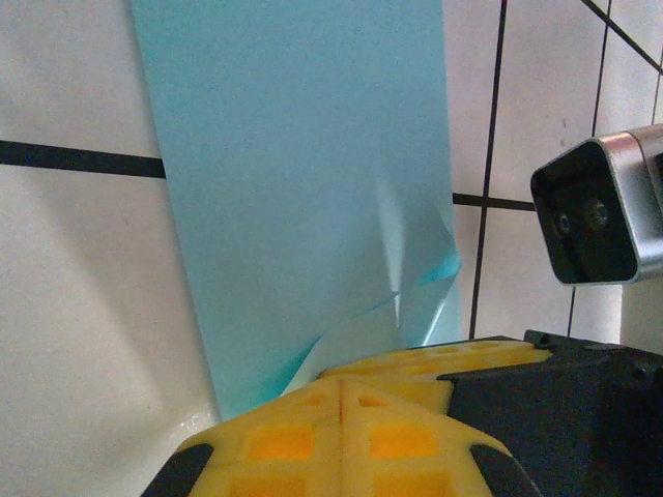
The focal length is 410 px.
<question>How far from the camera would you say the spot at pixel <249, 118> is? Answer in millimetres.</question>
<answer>95 millimeters.</answer>
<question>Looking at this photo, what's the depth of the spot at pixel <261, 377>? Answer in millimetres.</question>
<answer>106 millimeters.</answer>
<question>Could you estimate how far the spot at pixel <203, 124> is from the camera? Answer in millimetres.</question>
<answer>89 millimeters.</answer>
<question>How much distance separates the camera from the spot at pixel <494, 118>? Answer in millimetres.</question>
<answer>158 millimeters.</answer>
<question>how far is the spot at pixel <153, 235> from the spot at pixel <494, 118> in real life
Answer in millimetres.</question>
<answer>134 millimeters.</answer>
